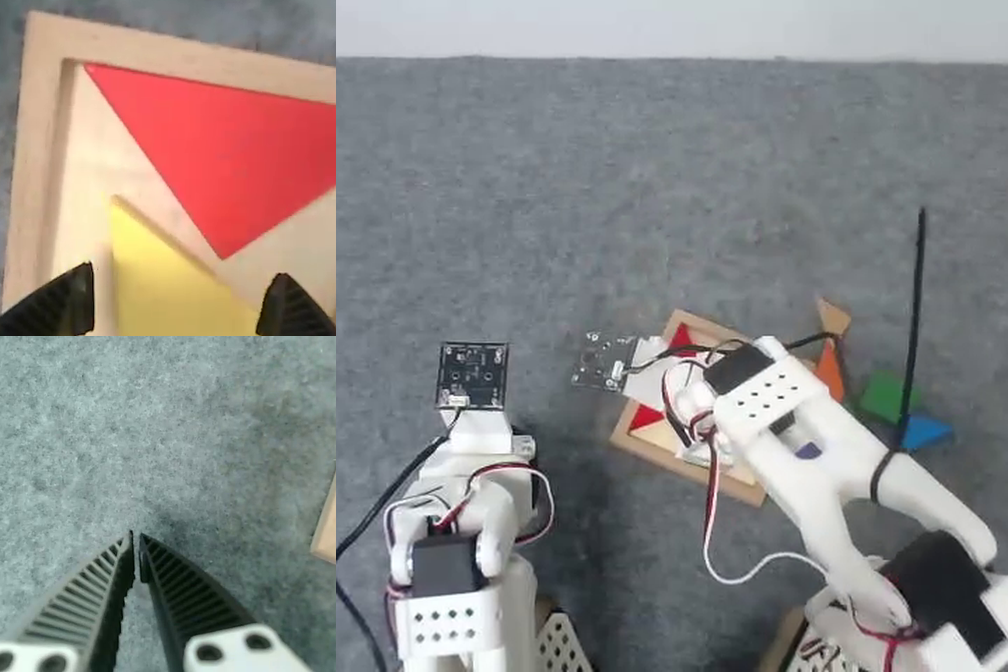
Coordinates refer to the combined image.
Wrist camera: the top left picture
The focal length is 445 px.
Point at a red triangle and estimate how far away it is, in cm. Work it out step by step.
Pixel: (248, 159)
Edge pixels: (225, 257), (254, 92)
Size in the image = √((254 − 225)² + (257 − 92)²) = 168 px
Physical size ≈ 5.1 cm
Depth = focal length × physical size / size in the image = 445 × 5.1 / 168 = 13.5 cm
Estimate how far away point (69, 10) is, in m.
0.116
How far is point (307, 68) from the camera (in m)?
0.121
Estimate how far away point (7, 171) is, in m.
0.129
